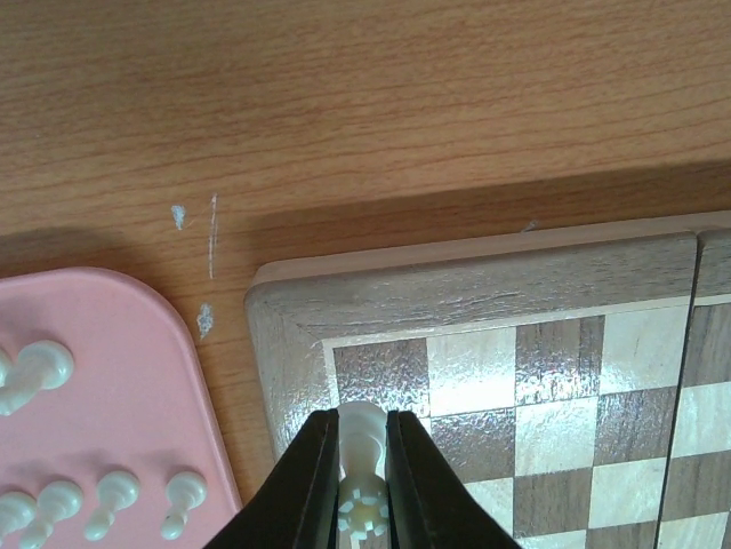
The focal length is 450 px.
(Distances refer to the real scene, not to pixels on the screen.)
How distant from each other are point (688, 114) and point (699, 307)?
0.215 ft

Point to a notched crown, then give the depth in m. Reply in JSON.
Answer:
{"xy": [363, 469], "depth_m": 0.091}

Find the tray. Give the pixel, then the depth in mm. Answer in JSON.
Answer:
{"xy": [115, 503], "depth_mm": 171}

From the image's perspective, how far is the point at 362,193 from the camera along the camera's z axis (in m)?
0.152

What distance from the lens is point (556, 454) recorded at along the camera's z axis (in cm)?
16.1

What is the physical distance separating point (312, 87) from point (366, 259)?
2.25 inches

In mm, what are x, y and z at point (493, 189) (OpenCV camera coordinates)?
(46, -30, 155)

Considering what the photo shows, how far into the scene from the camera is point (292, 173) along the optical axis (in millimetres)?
149

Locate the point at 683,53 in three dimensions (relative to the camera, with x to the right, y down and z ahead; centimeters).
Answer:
(10.6, -7.3, 14.5)

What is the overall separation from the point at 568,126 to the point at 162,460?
19.5cm

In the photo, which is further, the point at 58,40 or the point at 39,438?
the point at 39,438

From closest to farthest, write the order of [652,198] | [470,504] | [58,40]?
1. [470,504]
2. [58,40]
3. [652,198]

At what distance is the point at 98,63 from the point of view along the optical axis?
13.4cm

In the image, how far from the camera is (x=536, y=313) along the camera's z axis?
14.3 cm

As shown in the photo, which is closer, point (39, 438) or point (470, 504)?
point (470, 504)

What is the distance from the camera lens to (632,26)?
0.141 metres

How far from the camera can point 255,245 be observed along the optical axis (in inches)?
6.12

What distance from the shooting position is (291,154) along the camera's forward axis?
0.482ft

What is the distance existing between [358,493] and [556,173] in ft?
0.408

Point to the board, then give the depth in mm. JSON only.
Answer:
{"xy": [480, 287], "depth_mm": 139}
